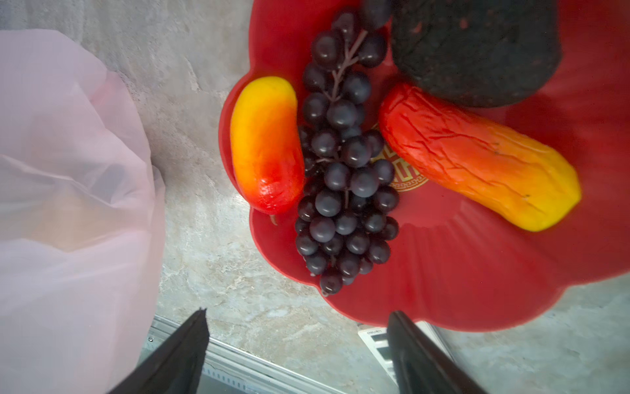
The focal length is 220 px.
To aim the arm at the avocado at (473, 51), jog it 78 mm to the right and 97 mm up.
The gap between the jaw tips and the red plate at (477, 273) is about 160 mm.
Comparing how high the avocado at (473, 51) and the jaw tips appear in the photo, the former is higher.
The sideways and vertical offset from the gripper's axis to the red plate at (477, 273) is 141 mm to the right and 38 mm down.
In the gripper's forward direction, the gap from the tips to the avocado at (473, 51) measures 50 mm.
